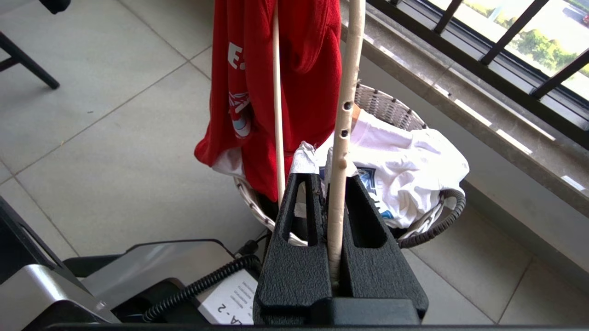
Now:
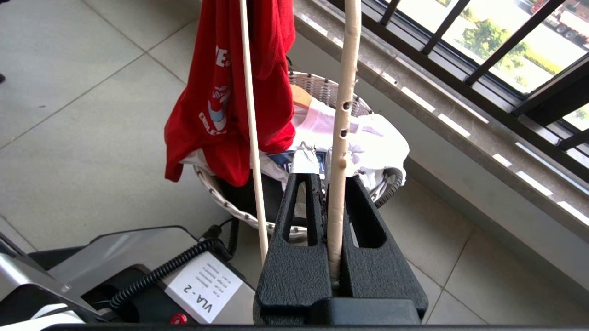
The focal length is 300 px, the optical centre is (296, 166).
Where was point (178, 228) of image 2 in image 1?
[214, 242]
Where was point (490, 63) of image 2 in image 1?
[563, 75]
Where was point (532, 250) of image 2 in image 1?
out of view
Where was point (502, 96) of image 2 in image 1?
[577, 111]
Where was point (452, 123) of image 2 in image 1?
[514, 140]
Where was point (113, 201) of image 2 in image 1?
[150, 207]
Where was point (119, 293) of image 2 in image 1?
[152, 308]
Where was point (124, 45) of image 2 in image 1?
[169, 53]
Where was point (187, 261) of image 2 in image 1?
[223, 279]
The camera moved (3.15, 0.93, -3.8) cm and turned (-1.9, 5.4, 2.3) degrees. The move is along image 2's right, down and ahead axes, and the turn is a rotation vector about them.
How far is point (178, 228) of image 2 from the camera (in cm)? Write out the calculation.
Match in image 1: (214, 242)
Lens distortion: small
With the camera's turn undone = (214, 242) rotated by (1.9, -5.4, -2.3) degrees = (187, 237)
Shift in x = 187 - 178 = 9 px, too small to triangulate
Depth ~ 57.3 cm
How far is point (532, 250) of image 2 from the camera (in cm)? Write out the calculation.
Match in image 1: out of view, so can't triangulate
Depth ~ 87.2 cm
